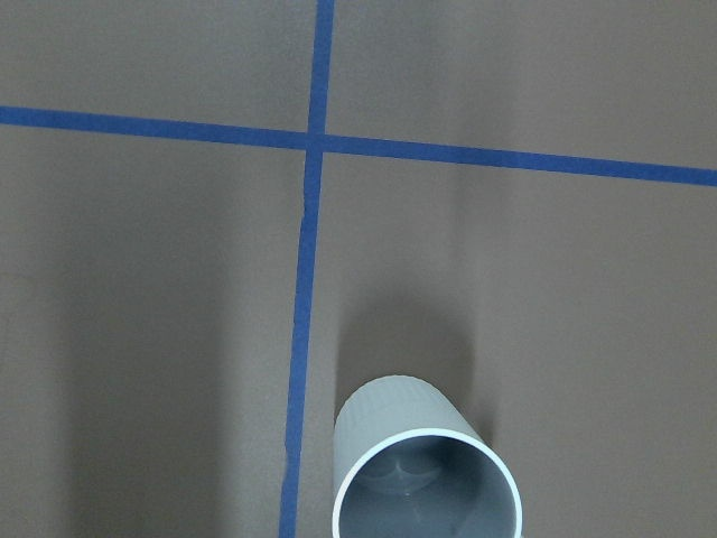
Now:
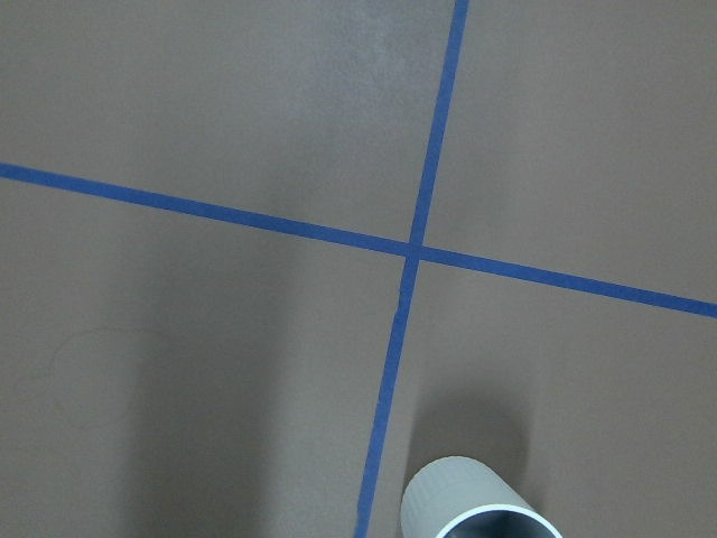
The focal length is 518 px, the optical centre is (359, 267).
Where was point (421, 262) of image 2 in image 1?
[325, 155]
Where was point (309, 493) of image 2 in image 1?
[227, 437]
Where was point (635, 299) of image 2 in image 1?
[586, 173]
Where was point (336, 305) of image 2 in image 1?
[229, 219]
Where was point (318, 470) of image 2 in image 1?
[234, 410]
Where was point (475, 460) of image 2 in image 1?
[413, 377]
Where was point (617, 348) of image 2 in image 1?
[568, 232]
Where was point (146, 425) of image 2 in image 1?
[23, 384]
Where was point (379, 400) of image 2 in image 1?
[294, 324]
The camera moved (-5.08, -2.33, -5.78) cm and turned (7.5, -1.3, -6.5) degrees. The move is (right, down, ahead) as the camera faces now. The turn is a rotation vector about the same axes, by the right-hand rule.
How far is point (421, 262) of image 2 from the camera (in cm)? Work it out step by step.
Match in image 1: (325, 155)
Lens distortion: small
With the camera's turn undone = (325, 155) rotated by (-7.5, 1.3, 6.5) degrees = (346, 222)
Parallax in x = 346 - 421 = -75 px
Pixels from centre = 346 - 359 = -13 px
Depth = (focal length * move right - pixels from centre * move ahead) / parallax = (518 * (-5.08) - (-13) * (-5.78)) / (-75) = (-2631.44 - 75.14) / (-75) = -2706.58 / (-75) = 36.1 cm
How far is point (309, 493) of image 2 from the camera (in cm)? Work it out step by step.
Match in image 1: (227, 437)
Lens distortion: small
With the camera's turn undone = (227, 437) rotated by (-7.5, 1.3, 6.5) degrees = (210, 498)
Parallax in x = 210 - 309 = -99 px
Pixels from centre = 210 - 359 = -149 px
Depth = (focal length * move right - pixels from centre * move ahead) / parallax = (518 * (-5.08) - (-149) * (-5.78)) / (-99) = (-2631.44 - 861.22) / (-99) = -3492.66 / (-99) = 35.3 cm
